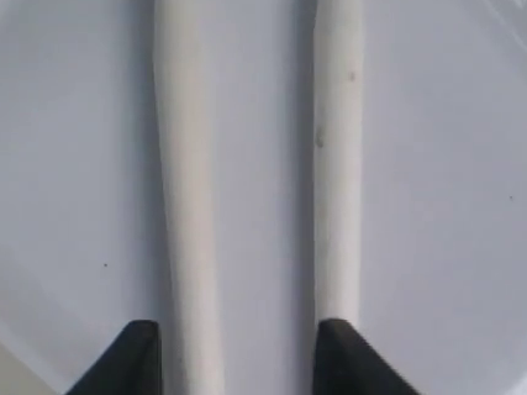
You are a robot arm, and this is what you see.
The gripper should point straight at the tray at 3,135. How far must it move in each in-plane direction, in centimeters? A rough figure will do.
7 cm to the left and 2 cm up to line up with the tray at 3,135.
